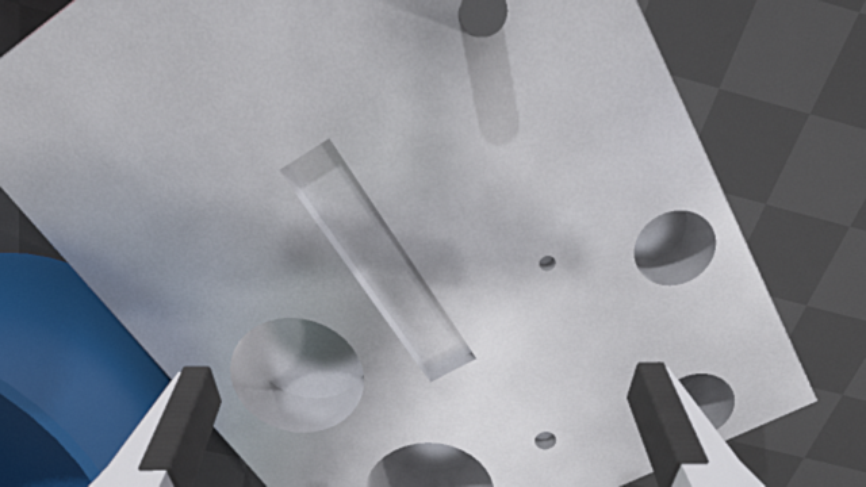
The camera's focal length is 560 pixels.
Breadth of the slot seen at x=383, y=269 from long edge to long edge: 1.6 cm
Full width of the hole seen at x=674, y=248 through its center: 2.2 cm
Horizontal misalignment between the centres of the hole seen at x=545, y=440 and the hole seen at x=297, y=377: 7.8 cm
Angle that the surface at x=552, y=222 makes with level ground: 0 degrees
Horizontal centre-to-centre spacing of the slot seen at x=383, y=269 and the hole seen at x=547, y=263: 4.5 cm
